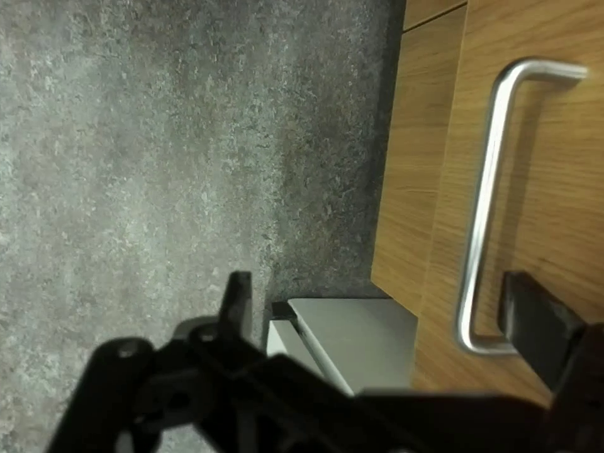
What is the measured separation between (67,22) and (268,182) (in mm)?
448

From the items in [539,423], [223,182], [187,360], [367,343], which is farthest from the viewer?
[223,182]

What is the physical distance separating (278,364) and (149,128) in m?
0.820

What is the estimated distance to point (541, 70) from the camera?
0.207 meters

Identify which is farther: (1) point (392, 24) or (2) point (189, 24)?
(1) point (392, 24)

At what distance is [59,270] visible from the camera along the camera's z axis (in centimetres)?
84.8

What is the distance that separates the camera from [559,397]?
8.8 cm

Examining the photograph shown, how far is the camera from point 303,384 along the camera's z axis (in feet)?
0.294

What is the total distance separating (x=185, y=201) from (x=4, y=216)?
12.48 inches

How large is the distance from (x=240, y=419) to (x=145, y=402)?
0.073ft

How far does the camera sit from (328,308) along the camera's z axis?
37.82 inches

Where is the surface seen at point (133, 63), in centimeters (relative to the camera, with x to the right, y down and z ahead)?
(-29.9, -28.9, 80.9)

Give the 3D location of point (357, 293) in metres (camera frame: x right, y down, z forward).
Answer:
(0.126, 0.153, 1.059)

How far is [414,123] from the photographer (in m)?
0.776

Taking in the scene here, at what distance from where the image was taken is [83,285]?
0.865m

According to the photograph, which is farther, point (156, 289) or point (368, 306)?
point (368, 306)

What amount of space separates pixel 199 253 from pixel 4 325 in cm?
38.1

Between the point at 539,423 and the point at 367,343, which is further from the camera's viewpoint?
the point at 367,343

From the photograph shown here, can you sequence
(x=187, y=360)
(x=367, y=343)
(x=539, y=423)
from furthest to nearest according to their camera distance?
(x=367, y=343) → (x=187, y=360) → (x=539, y=423)

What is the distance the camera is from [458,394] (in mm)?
98

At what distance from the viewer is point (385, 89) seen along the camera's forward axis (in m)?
0.944

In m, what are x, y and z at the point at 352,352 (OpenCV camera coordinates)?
(0.084, 0.209, 0.773)

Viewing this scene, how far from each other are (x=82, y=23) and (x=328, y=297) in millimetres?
716
